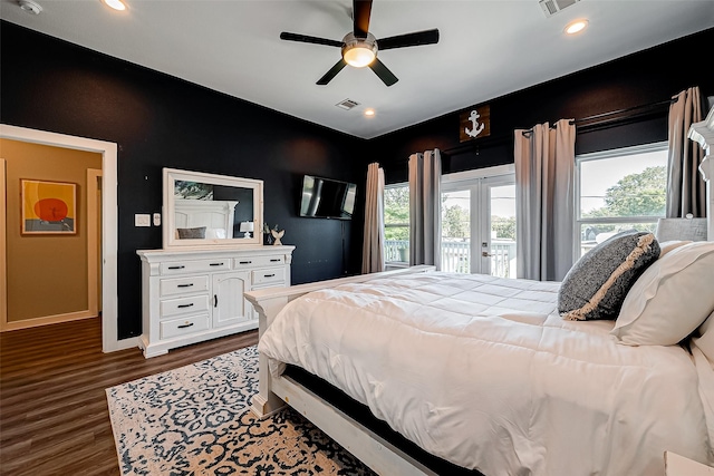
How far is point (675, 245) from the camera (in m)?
1.134
